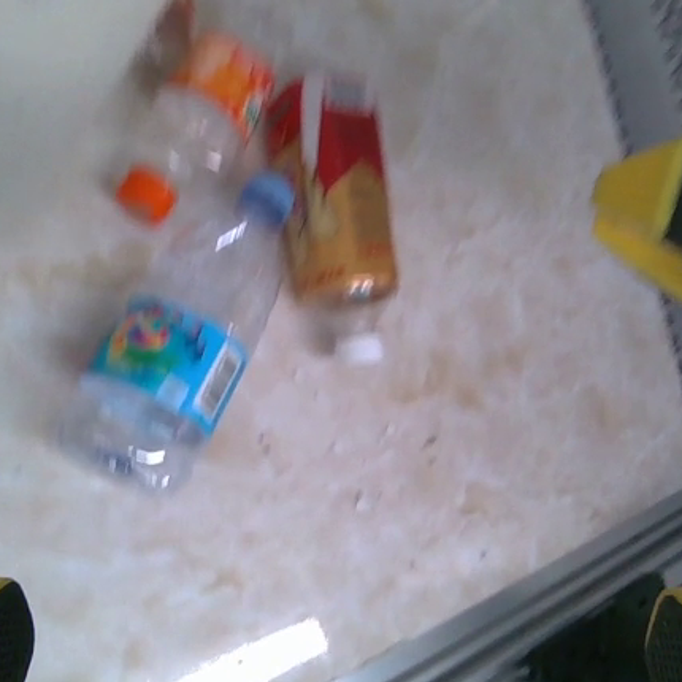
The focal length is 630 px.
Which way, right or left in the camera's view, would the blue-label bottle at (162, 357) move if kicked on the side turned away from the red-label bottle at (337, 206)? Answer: right
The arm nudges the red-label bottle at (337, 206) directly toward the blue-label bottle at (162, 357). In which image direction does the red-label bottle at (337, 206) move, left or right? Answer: left
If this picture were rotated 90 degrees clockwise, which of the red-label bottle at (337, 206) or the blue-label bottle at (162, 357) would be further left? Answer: the blue-label bottle
